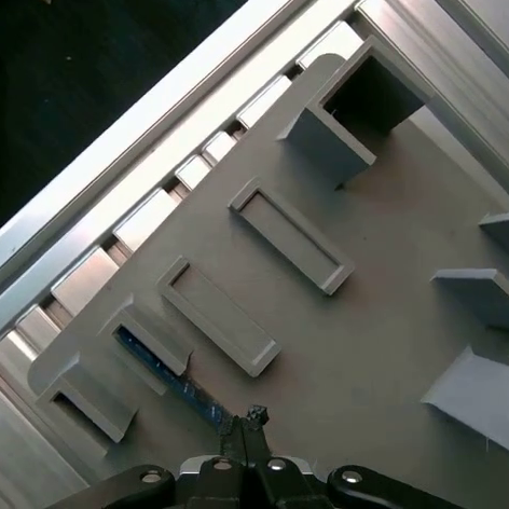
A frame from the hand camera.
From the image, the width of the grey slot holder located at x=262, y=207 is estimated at 1.8 cm.
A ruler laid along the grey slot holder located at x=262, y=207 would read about 5.8 cm.
